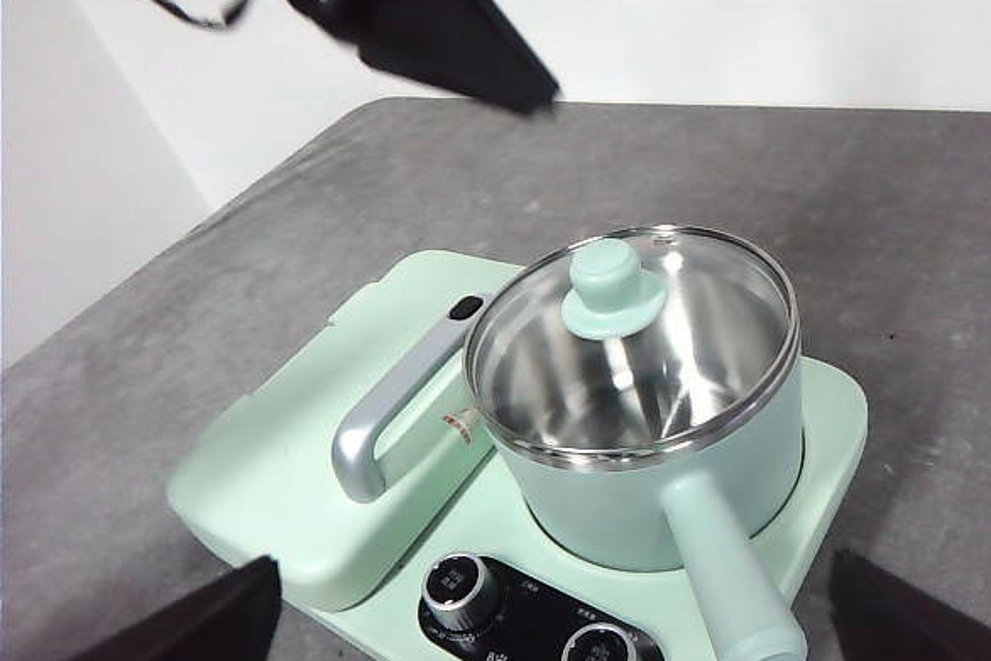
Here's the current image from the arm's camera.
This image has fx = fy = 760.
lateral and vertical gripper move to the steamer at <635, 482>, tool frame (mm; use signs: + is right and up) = (33, -76)
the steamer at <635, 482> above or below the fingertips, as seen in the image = above
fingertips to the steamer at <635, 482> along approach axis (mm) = 176
